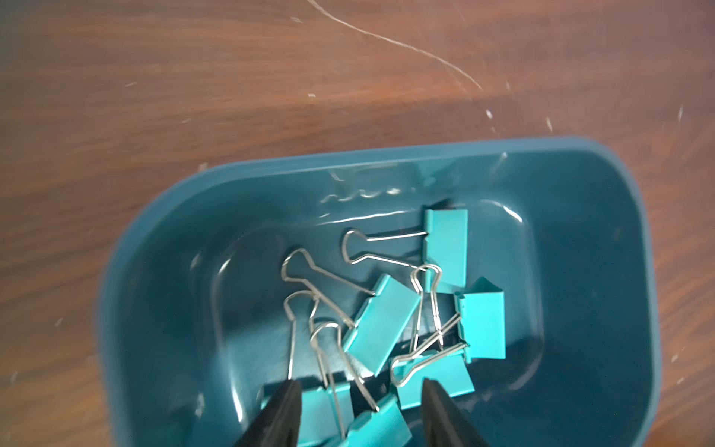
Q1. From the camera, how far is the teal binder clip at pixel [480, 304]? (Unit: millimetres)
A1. 167

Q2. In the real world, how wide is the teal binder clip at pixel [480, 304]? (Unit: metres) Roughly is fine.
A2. 0.03

